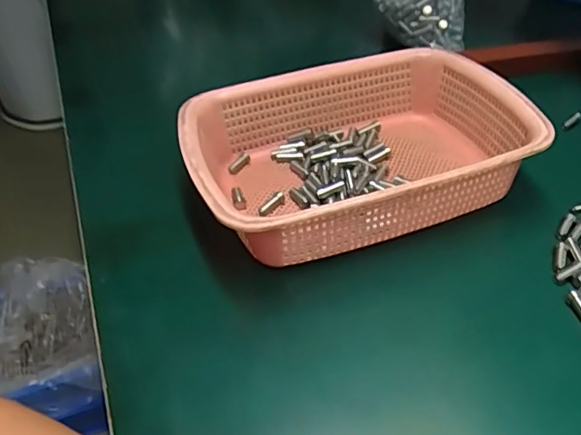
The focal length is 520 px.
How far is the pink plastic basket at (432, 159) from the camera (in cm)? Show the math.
Endpoints: (197, 193), (540, 109)
Actual span ≈ 32.5 cm
Span in pixels = sqrt((540 - 197)^2 + (193 - 109)^2) = 353 px
Depth = focal length * actual span / span in pixels = 520 * 32.5 / 353 = 47.9 cm
